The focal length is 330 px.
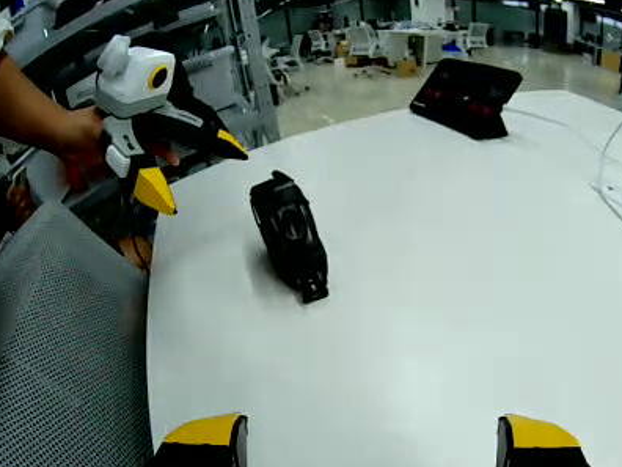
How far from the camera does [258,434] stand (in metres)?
0.19

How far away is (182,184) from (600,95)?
169.90 inches

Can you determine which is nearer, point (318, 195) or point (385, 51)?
point (318, 195)

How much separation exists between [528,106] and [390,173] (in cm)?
48.9

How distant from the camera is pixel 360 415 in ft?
0.63

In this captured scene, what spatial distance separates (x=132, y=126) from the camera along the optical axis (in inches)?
11.41

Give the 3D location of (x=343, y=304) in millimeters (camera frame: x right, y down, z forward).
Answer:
(26, 59, 272)

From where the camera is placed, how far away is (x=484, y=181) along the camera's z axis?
0.38 metres

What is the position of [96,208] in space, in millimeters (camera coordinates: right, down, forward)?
(-789, -101, 1027)

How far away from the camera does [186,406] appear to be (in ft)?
0.72

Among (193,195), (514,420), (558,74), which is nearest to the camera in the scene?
(514,420)

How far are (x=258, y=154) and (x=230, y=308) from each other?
0.35 m

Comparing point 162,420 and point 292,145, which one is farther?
point 292,145

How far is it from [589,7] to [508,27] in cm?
165.8

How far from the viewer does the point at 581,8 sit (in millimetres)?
3225

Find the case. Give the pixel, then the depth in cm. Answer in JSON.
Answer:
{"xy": [291, 233], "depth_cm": 27.3}

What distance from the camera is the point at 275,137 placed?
102.2 centimetres

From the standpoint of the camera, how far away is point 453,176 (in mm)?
403
